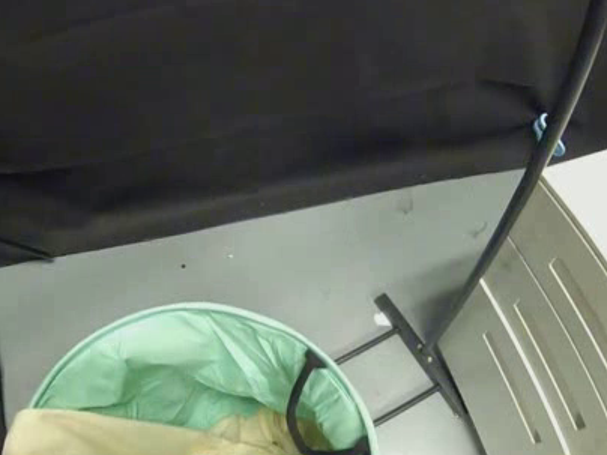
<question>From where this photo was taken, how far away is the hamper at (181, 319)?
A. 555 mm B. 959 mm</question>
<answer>A.</answer>
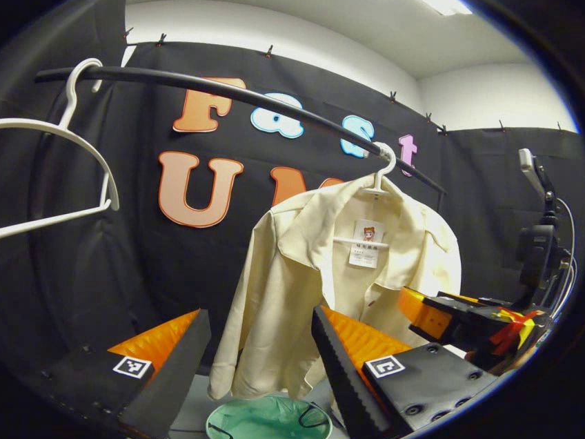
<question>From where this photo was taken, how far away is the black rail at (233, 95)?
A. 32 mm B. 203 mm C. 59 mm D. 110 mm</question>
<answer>B.</answer>
